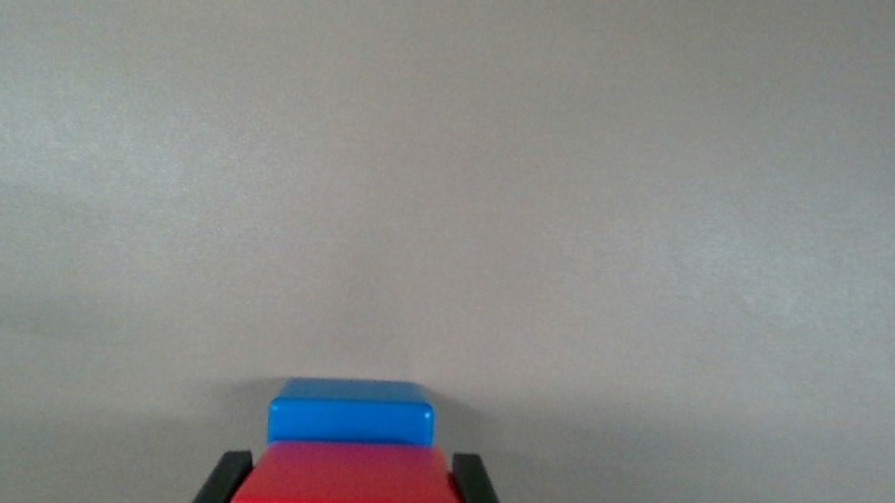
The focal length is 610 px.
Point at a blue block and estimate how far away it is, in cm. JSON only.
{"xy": [311, 409], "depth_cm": 18.5}
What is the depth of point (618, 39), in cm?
24.2
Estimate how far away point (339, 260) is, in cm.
23.2
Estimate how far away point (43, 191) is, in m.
0.226
